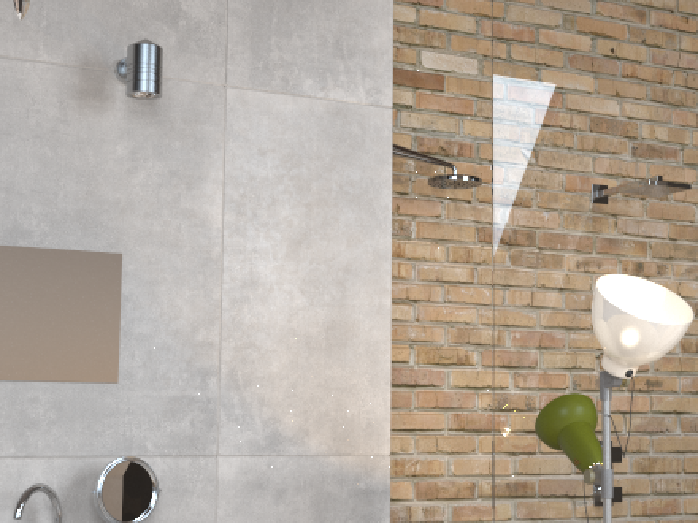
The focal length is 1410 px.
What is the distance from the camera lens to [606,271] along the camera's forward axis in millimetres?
4144

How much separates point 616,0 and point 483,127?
1075mm

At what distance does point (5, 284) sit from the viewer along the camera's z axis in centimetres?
402

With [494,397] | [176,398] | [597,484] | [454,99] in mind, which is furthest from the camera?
[454,99]

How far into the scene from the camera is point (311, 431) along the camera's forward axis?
14.3 feet

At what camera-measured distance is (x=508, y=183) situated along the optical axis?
13.2ft

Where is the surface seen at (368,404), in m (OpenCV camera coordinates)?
(0.06, 0.45, 4.46)

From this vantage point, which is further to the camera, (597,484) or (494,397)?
(494,397)

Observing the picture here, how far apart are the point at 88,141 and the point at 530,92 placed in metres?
1.30

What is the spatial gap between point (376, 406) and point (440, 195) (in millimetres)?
1005

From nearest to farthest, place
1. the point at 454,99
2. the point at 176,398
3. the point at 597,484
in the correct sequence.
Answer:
the point at 597,484, the point at 176,398, the point at 454,99

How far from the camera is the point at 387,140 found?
459 cm

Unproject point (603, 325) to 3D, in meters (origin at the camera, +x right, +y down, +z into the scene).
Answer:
(0.64, 0.16, 3.50)

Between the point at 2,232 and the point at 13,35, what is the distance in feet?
1.87

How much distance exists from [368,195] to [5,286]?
1.18 m

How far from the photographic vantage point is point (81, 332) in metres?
4.09

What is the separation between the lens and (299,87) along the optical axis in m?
4.48

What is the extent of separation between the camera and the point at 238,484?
4248 mm

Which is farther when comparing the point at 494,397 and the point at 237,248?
the point at 237,248

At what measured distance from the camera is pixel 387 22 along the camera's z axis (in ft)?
15.2

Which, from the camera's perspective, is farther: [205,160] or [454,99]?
[454,99]

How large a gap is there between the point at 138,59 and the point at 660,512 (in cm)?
202

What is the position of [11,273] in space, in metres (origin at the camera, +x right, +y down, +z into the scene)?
(-0.94, 0.03, 4.03)
